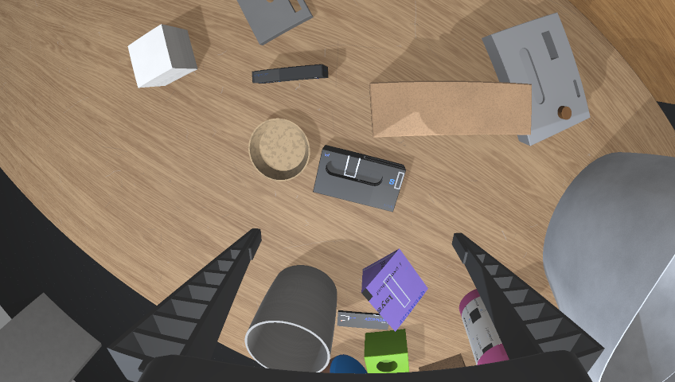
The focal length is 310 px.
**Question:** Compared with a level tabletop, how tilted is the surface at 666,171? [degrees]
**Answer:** 83°

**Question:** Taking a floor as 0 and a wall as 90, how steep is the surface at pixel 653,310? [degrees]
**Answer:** 82°

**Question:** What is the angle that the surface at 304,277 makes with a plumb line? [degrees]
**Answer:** 3°

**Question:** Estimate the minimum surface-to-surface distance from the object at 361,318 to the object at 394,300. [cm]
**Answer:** 1.3 cm

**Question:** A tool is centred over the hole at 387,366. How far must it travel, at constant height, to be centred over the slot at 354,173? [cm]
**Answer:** 23.3 cm

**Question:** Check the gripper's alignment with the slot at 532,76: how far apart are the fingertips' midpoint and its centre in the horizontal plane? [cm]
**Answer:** 18.2 cm

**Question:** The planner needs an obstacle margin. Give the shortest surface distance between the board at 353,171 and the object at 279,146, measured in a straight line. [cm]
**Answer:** 1.0 cm

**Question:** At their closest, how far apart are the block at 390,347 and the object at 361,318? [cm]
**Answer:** 0.5 cm

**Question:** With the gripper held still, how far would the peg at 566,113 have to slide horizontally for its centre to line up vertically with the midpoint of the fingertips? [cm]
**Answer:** 20.2 cm

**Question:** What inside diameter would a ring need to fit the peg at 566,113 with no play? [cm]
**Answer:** 1.2 cm

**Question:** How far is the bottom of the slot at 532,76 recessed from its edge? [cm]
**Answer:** 0.3 cm

